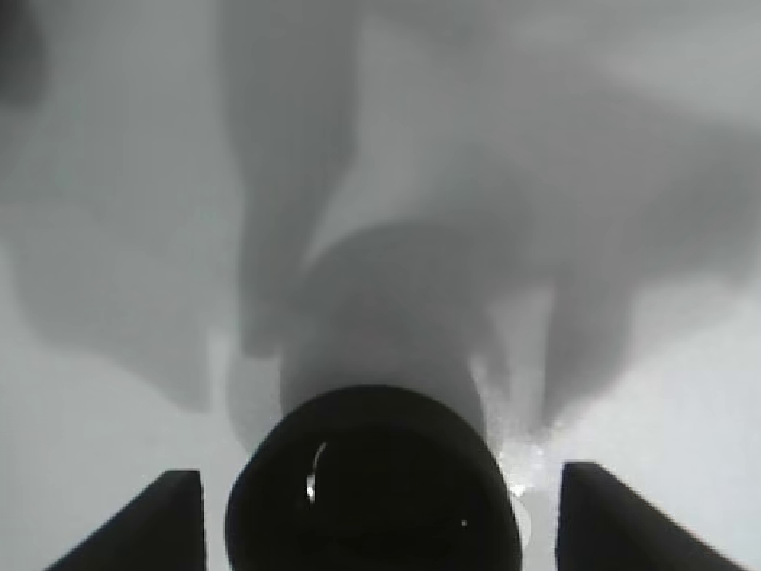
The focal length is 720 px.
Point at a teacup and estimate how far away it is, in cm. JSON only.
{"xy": [374, 551], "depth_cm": 15.4}
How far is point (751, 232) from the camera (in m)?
0.130
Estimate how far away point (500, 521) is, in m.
0.136
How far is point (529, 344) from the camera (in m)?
0.142
